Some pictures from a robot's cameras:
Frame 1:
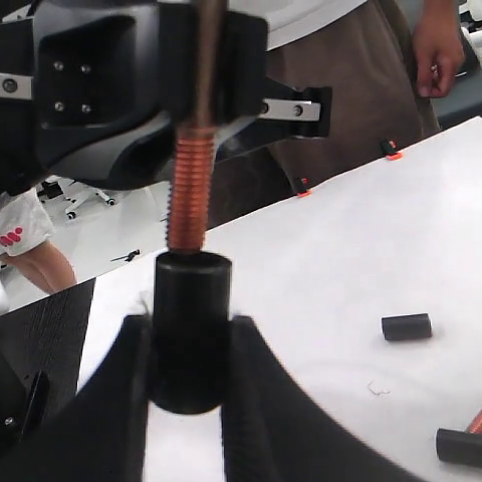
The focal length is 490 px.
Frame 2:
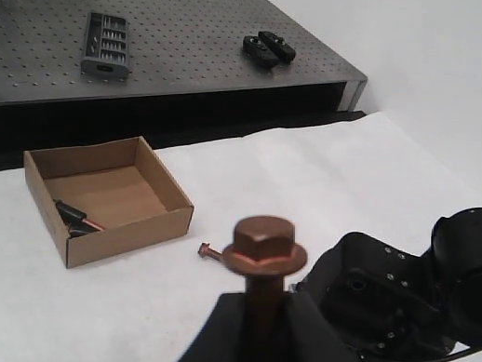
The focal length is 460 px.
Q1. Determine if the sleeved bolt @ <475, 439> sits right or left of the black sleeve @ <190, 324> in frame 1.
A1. right

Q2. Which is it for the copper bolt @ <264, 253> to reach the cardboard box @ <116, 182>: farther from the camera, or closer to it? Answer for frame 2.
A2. farther

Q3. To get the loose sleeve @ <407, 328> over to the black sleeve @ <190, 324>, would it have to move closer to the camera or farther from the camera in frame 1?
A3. closer

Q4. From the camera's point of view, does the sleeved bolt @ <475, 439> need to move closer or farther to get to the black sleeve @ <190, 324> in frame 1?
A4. closer

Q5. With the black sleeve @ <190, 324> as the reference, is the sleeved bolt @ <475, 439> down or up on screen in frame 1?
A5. down

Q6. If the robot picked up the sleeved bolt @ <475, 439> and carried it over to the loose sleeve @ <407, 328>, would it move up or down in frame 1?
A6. up

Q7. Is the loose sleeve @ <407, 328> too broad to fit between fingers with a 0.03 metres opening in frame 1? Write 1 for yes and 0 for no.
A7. 0

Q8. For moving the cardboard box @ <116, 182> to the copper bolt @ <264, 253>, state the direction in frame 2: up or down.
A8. down

